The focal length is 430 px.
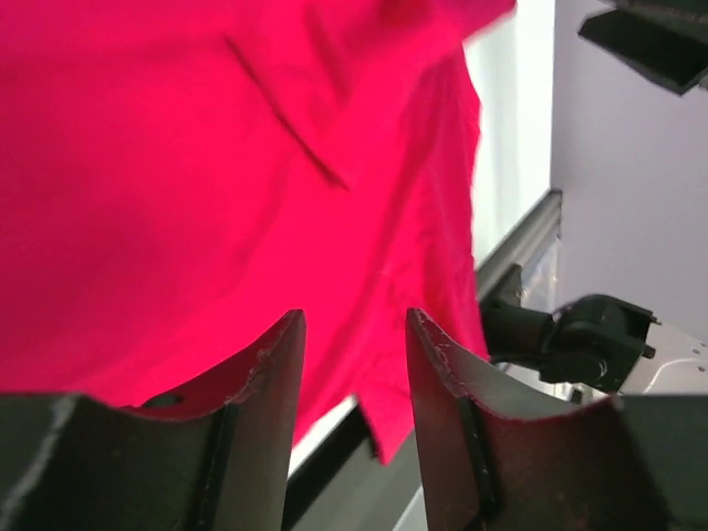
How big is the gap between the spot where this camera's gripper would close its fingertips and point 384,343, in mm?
166

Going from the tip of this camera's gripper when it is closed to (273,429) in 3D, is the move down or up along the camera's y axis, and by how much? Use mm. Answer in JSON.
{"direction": "down", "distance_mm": 20}

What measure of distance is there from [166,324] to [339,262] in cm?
10.9

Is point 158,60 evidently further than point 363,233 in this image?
No

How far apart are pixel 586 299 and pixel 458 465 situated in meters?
0.41

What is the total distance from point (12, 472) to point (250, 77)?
0.626 ft

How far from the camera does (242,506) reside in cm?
7.4

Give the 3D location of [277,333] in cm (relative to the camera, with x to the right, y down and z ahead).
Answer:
(-2.3, 2.0, 11.9)

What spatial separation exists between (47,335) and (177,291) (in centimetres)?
4.8

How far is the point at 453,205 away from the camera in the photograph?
35.9cm

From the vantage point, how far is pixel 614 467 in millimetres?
35

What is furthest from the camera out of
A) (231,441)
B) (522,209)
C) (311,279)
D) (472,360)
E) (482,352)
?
(522,209)

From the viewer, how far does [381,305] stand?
11.76 inches

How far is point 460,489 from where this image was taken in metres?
0.07

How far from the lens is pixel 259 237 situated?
0.688 feet

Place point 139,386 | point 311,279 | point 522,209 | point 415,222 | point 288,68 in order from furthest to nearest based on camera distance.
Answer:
point 522,209, point 415,222, point 311,279, point 288,68, point 139,386

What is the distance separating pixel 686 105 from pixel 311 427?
1.965 ft

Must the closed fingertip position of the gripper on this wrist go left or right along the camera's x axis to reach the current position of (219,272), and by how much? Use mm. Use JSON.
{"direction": "left", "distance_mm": 61}

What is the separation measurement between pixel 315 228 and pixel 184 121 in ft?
0.30

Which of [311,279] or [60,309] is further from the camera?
[311,279]

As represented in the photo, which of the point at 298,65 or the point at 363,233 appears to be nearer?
the point at 298,65

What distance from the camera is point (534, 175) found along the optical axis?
563 millimetres

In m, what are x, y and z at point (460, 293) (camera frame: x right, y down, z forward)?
(0.089, 0.027, 0.377)

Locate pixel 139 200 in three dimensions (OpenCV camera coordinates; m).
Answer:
(-0.083, -0.023, 0.162)

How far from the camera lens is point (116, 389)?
0.544 ft

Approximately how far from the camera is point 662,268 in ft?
2.11

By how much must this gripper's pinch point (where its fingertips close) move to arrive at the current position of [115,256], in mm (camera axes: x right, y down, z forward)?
(-88, -20, 9)
